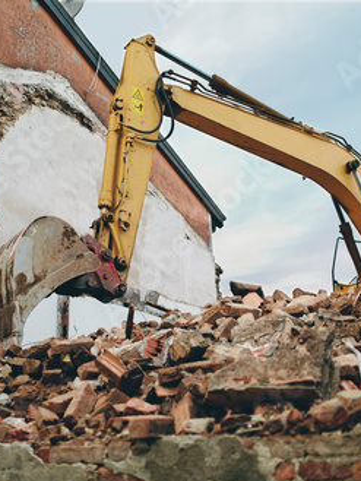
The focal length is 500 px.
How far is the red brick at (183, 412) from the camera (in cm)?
258.4
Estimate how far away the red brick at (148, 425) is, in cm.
246.9
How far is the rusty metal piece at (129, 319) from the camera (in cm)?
453.1
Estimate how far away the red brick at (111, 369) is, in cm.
318.9
